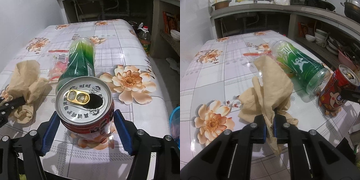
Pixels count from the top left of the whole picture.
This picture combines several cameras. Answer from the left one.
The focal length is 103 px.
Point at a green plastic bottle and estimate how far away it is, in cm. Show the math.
Pixel: (80, 62)
Edge pixels: (67, 64), (94, 73)
Apparent size = √((94 − 67)² + (73 − 64)²) = 28 px
Real size ≈ 5.4 cm
Depth = focal length × real size / apparent size = 103 × 5.4 / 28 = 19.9 cm
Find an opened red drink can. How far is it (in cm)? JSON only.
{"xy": [85, 105], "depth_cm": 9.5}
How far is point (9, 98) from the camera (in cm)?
16.4
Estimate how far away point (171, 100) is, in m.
0.606
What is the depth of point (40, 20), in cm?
61.5
